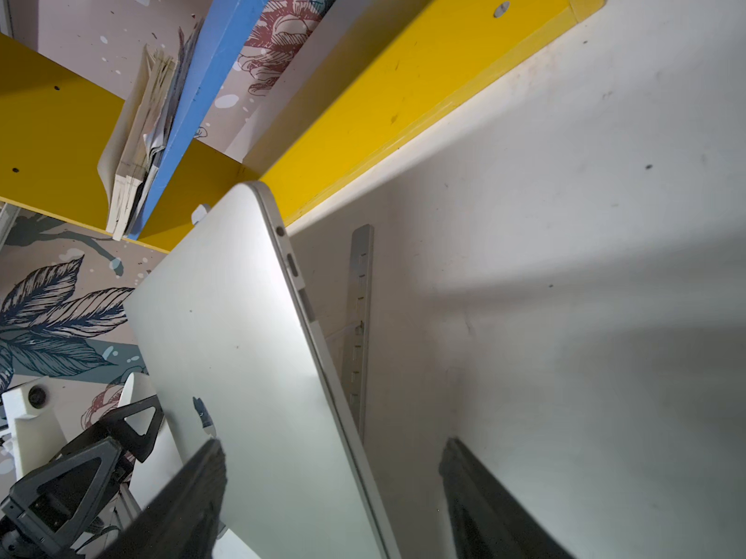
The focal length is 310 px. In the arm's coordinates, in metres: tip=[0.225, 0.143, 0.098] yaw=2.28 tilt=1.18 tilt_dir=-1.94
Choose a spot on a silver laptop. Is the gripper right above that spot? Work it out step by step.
Silver laptop: pixel (235, 356)
Going straight down, the gripper lands at: (485, 457)
Gap right in the picture ≈ -0.073 m
Gap up in the picture ≈ 0.042 m
Picture right, in the arm's axes = (cos(yaw), sin(yaw)) = (cos(2.28), sin(2.28)) = (-0.651, 0.759)
Picture up, in the arm's axes = (-sin(yaw), cos(yaw)) = (-0.759, -0.651)
Move = gap right × picture right + gap up × picture up = -0.073 × (-0.651, 0.759) + 0.042 × (-0.759, -0.651) = (0.016, -0.083) m
New position = tip + move = (0.225, 0.143) + (0.016, -0.083) = (0.241, 0.060) m
Length of the move = √(0.016² + (-0.083)²) = 0.085 m
Lined up (within 0.02 m)? 0.085 ≥ 0.02, so no
